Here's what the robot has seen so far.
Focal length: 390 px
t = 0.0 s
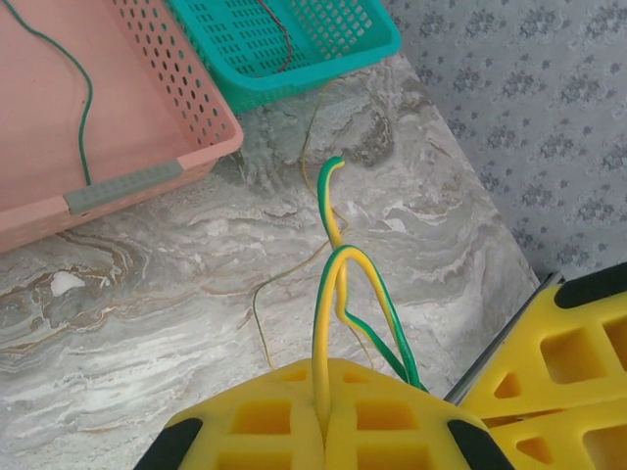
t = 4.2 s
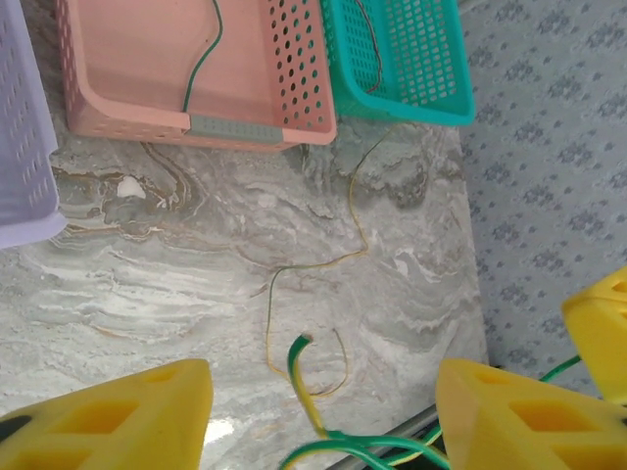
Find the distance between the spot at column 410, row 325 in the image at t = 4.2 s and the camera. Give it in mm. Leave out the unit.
535

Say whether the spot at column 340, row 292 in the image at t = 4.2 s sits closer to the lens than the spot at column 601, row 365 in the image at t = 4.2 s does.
No.

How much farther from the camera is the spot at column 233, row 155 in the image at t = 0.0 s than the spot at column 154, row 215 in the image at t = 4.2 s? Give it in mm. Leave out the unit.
95

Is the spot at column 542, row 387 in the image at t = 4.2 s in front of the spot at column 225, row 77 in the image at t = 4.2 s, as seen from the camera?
Yes.

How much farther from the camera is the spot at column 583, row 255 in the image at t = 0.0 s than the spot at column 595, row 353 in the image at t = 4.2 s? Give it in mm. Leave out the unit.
485

